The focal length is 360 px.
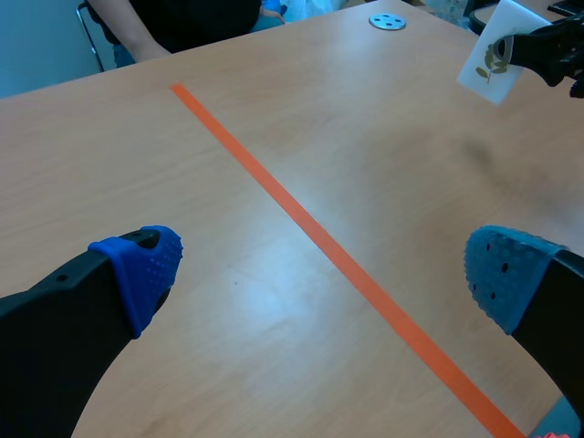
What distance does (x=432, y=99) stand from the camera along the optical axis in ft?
1.708

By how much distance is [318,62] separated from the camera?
1.856 ft

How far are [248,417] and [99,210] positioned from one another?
0.258 metres

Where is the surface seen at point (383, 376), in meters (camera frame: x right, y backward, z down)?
(0.072, -0.289, 0.122)

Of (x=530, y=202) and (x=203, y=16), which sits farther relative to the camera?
(x=203, y=16)

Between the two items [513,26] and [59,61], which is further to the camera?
[59,61]

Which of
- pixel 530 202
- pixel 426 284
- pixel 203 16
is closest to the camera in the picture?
pixel 426 284

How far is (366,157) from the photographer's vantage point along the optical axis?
1.448ft

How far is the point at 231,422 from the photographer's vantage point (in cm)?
26.5

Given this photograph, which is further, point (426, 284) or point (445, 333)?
point (426, 284)

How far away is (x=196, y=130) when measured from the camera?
457 millimetres

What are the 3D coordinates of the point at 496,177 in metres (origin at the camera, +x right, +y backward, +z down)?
(0.243, -0.430, -0.059)

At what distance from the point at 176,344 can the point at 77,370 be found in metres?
0.241

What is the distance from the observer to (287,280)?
337mm

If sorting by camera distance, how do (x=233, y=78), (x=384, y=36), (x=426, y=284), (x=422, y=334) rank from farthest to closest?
(x=384, y=36) → (x=233, y=78) → (x=426, y=284) → (x=422, y=334)

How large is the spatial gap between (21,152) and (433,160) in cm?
49.7

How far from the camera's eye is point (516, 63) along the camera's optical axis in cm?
35.6

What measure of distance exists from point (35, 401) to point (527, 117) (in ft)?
1.997

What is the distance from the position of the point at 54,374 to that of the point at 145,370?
245 millimetres

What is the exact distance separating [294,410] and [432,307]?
0.153 metres

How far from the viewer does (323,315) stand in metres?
0.318

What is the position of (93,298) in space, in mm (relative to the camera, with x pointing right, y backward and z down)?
(-43, -76, 16)

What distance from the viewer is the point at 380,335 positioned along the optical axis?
12.18 inches
